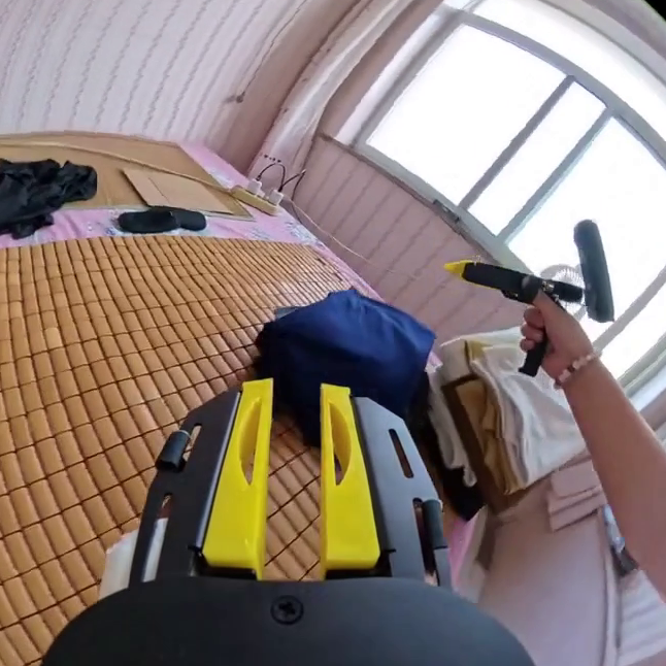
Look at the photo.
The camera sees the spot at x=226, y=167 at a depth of 1287 millimetres.
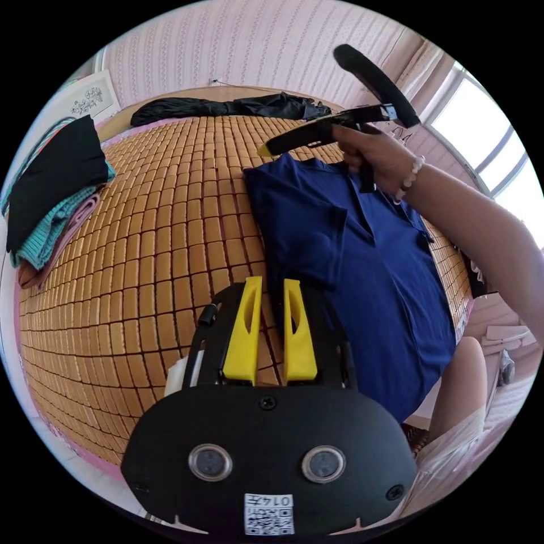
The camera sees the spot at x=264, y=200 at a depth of 227 millimetres.
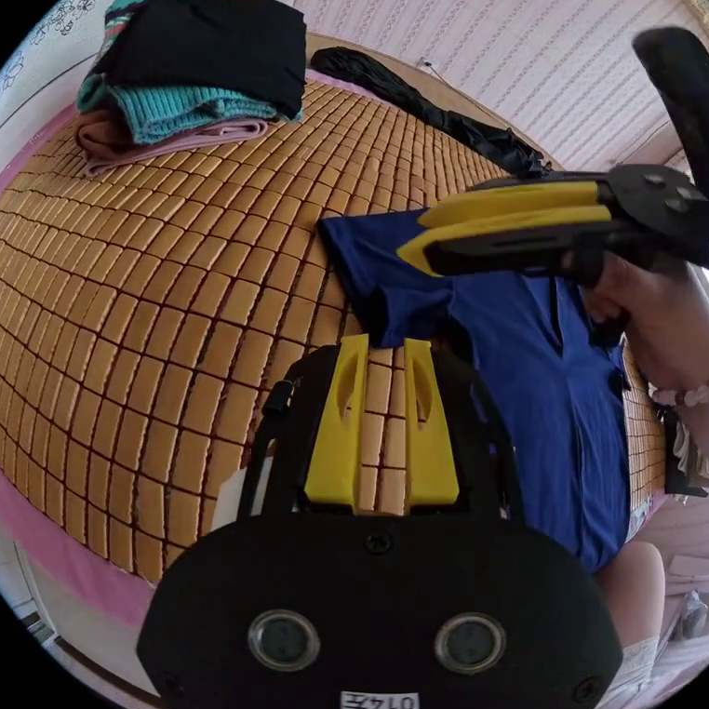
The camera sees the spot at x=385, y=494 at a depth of 185 millimetres.
